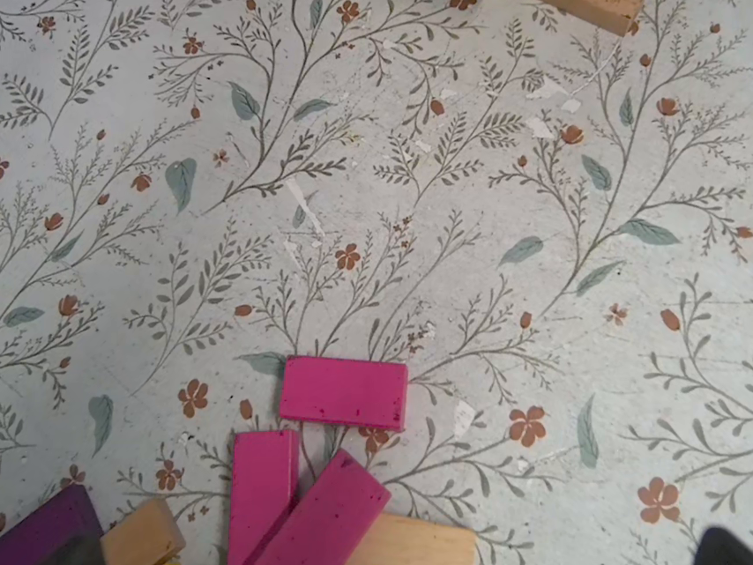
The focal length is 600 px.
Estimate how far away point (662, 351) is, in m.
0.29
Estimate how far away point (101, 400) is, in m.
0.31
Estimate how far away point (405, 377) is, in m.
0.28
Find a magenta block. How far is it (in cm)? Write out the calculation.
Position in the image: (308, 550)
Endpoints: (288, 515), (346, 558)
Size in the image = √((346 − 288)² + (558 − 515)²) = 72 px
Actual size ≈ 2.9 cm
Depth = focal length × actual size ÷ size in the image = 600 × 2.9 ÷ 72 = 24.2 cm
